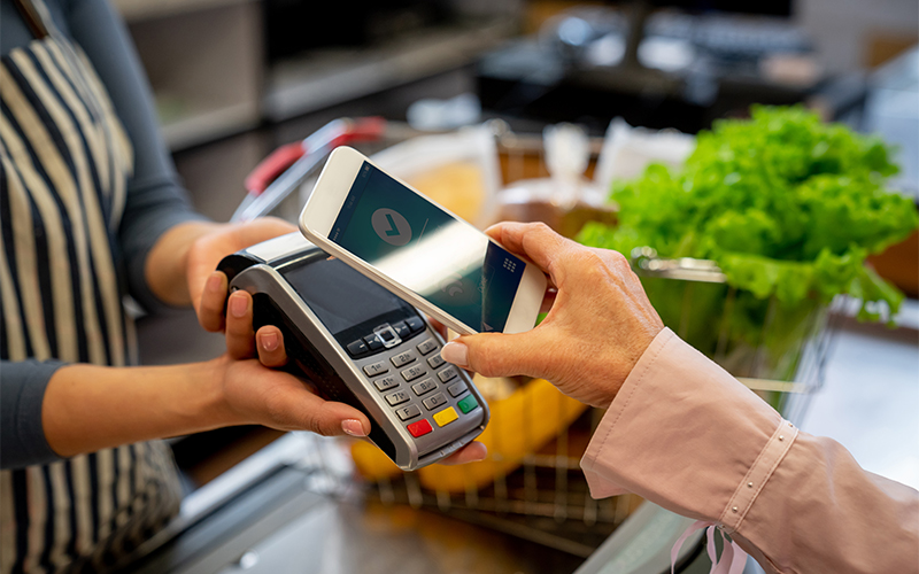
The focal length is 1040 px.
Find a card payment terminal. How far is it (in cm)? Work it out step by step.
Position in the image: (361, 348)
Edge pixels: (251, 247), (466, 442)
Span in the image = √((466 - 251)² + (442 - 247)²) = 290 px
Actual span ≈ 15.2 cm
Depth = focal length × actual span / span in the image = 1040 × 15.2 / 290 = 54.5 cm
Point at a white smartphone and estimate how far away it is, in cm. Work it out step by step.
Position in the image: (419, 248)
Edge pixels: (316, 186), (534, 319)
Span in the image = √((534 - 316)² + (319 - 186)²) = 255 px
Actual span ≈ 13.3 cm
Depth = focal length × actual span / span in the image = 1040 × 13.3 / 255 = 54.2 cm
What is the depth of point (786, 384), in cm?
69.6
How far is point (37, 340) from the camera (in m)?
0.732
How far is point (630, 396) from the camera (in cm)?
50.3
